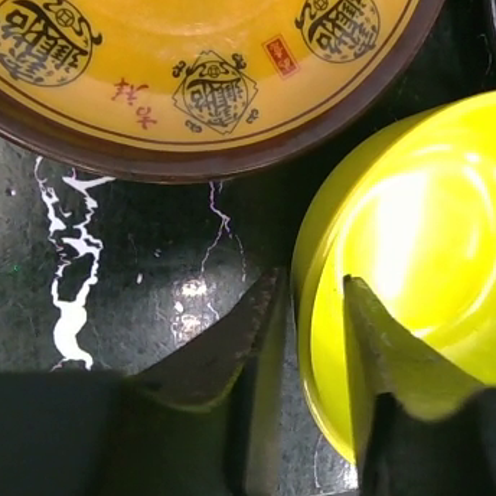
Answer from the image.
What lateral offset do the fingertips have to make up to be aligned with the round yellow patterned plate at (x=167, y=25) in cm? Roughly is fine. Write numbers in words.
Left by four centimetres
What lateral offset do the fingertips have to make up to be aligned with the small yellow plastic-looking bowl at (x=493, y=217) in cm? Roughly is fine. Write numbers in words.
Right by six centimetres
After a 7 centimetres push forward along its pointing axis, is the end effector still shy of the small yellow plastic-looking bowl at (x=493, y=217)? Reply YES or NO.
NO
